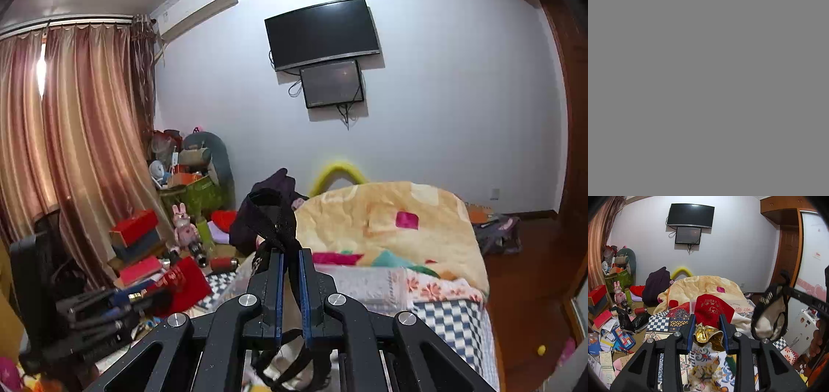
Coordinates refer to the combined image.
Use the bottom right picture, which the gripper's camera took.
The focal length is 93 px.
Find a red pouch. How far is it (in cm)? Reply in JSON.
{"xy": [712, 309], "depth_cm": 13.1}
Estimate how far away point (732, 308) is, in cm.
15.2
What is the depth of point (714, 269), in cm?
165.3
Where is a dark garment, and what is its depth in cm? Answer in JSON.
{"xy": [655, 285], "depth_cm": 74.5}
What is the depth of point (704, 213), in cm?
107.7
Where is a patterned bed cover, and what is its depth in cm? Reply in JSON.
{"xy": [660, 325], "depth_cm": 29.0}
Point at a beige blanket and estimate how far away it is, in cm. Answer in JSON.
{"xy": [702, 286], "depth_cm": 84.5}
